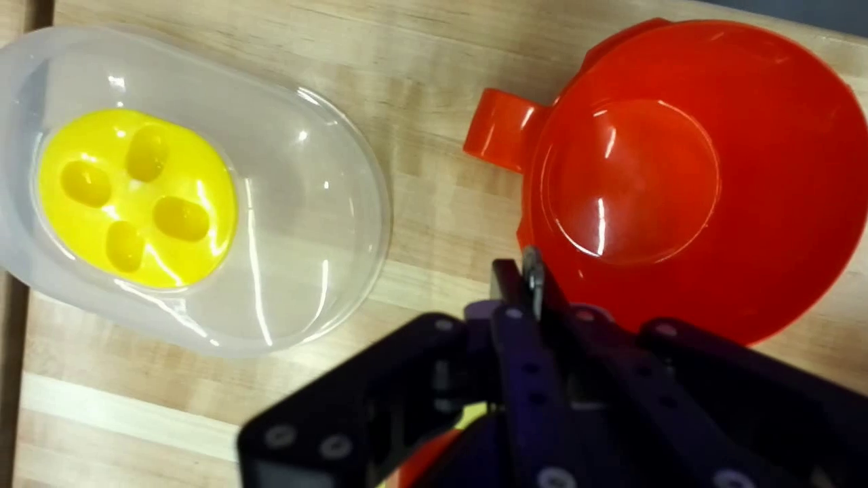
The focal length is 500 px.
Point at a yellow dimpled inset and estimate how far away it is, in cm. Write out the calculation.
Pixel: (135, 197)
Edges: (41, 160), (234, 233)
Size in pixels = sqrt((234 - 41)^2 + (233 - 160)^2) = 206 px
Real size: about 10.6 cm
Distance from the camera = focal length * real size / size in pixels = 500 * 10.6 / 206 = 25.7 cm
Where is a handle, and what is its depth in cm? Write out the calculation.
Pixel: (503, 129)
Edges: (493, 163), (517, 97)
Size in pixels = sqrt((517 - 493)^2 + (163 - 97)^2) = 70 px
Real size: about 2.9 cm
Distance from the camera = focal length * real size / size in pixels = 500 * 2.9 / 70 = 20.7 cm
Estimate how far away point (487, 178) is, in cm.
28.4
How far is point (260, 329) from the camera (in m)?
0.305
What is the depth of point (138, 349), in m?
0.317
